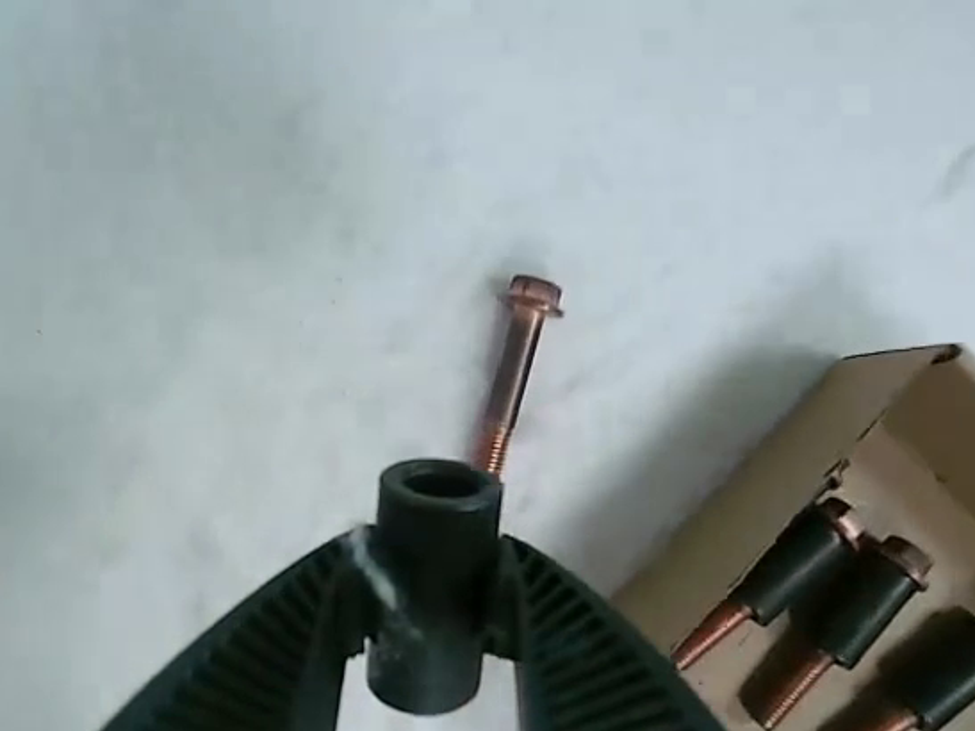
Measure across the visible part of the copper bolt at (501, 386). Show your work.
Real size ≈ 5.0 cm
Endpoints: (478, 448), (543, 281)
Apparent size = √((543 - 478)² + (448 - 281)²) = 179 px
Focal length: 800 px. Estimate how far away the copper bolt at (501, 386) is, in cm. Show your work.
Distance from the camera = focal length · real size / apparent size = 800 · 5.0 / 179 = 22.3 cm
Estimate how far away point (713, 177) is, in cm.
23.8
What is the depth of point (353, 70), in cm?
22.2
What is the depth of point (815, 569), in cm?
22.4
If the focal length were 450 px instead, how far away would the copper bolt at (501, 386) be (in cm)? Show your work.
Distance from the camera = focal length · real size / apparent size = 450 · 5.0 / 179 = 12.6 cm
